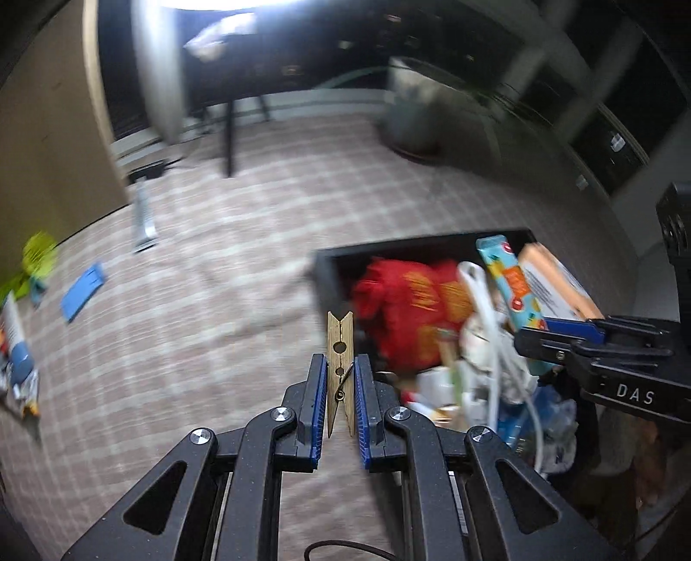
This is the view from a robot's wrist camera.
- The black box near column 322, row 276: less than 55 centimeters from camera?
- yes
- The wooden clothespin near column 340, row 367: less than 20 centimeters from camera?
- yes
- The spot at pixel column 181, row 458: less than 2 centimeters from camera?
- no
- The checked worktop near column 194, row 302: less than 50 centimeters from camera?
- yes
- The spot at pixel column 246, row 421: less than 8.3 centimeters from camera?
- no
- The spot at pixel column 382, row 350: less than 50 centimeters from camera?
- yes
